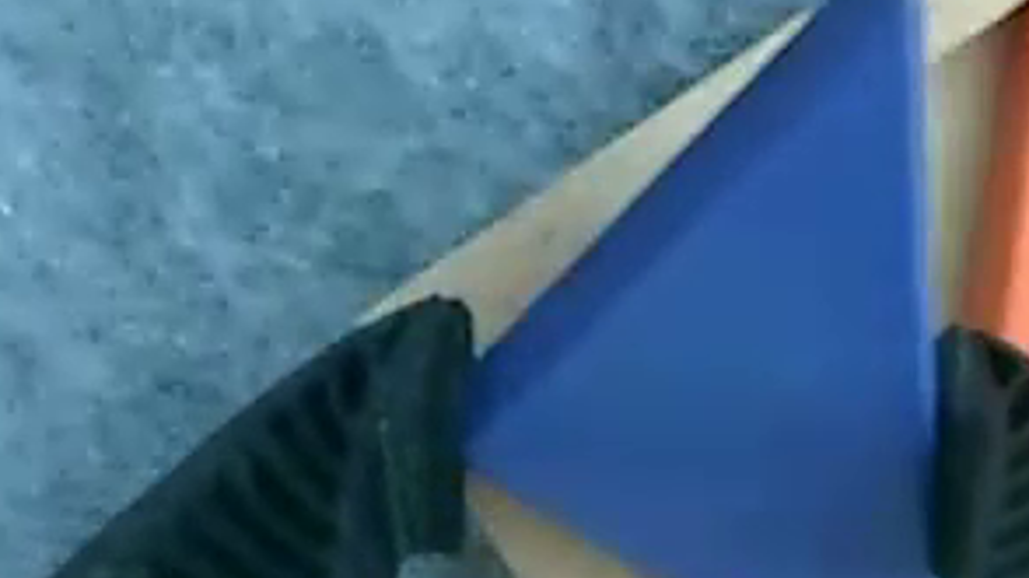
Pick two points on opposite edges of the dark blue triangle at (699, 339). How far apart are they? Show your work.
Real span ≈ 3.0 cm
Edges: (503, 343), (934, 335)
Apparent span = √((934 - 503)² + (343 - 335)²) = 431 px
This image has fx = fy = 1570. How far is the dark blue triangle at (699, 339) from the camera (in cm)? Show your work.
Depth = focal length · real span / apparent span = 1570 · 3.0 / 431 = 10.9 cm
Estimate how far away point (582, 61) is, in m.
0.13
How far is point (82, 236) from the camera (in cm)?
12.8
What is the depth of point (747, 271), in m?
0.10
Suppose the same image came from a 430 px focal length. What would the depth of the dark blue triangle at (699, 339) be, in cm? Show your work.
Depth = focal length · real span / apparent span = 430 · 3.0 / 431 = 3.0 cm
